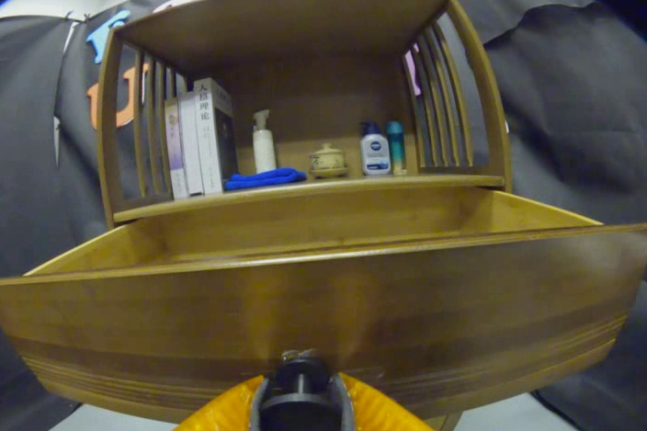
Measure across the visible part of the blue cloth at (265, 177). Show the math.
Physical size ~ 14.8 cm
Edges: (225, 183), (303, 173)
Size in pixels = sqrt((303 - 225)**2 + (183 - 173)**2) = 79 px
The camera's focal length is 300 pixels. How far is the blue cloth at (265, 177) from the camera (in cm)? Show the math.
Depth = focal length * physical size / size in pixels = 300 * 14.8 / 79 = 56.2 cm
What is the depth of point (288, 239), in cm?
43.4
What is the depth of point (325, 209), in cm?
41.7
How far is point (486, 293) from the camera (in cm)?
13.1
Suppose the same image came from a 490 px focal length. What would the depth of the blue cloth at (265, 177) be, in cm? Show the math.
Depth = focal length * physical size / size in pixels = 490 * 14.8 / 79 = 91.8 cm
